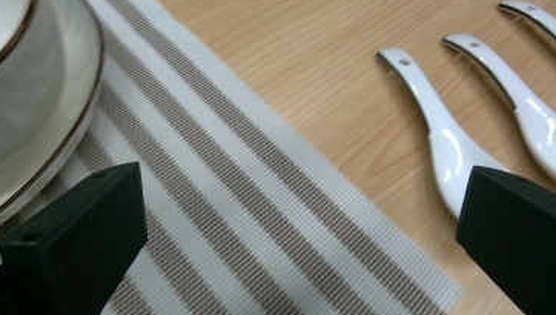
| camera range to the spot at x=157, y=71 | 19.4cm |
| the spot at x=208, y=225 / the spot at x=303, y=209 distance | 4.5cm |
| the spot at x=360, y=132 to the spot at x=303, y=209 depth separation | 2.5cm |
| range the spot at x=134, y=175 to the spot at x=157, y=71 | 12.8cm |
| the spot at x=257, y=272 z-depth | 14.3cm |
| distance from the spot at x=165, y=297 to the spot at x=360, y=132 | 12.6cm |
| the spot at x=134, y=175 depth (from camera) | 8.4cm |
